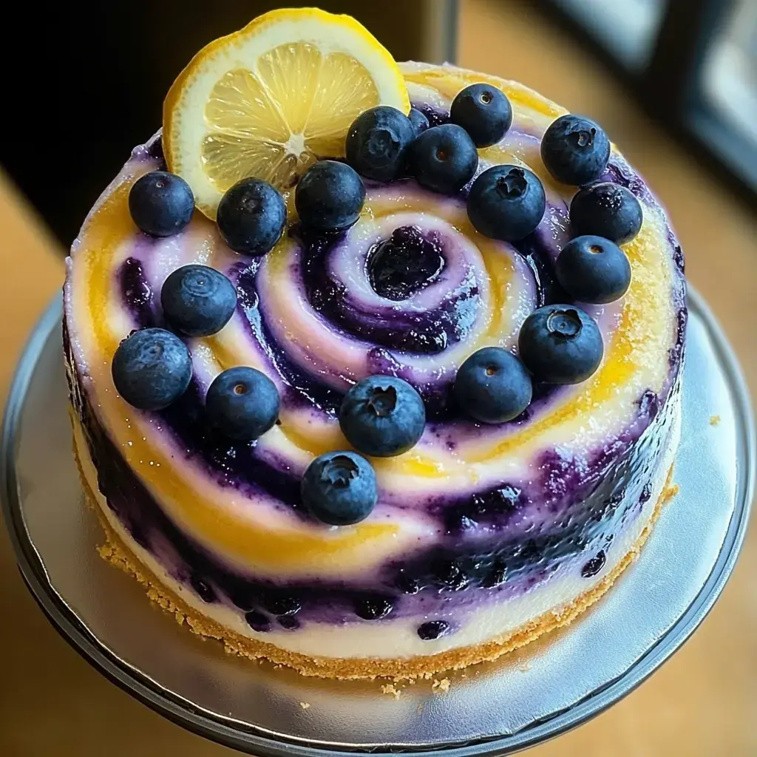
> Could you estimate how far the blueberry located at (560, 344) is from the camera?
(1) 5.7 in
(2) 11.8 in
2
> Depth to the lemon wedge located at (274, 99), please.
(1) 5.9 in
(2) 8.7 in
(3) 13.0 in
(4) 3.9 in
3
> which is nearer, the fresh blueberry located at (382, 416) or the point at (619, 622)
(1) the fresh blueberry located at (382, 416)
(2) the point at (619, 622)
1
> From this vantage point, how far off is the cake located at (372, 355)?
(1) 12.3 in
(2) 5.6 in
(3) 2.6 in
1
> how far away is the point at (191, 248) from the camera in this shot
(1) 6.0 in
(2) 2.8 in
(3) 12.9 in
3
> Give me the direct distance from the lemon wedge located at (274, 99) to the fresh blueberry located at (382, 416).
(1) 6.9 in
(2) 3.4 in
2
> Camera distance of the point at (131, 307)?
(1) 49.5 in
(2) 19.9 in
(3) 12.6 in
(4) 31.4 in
3
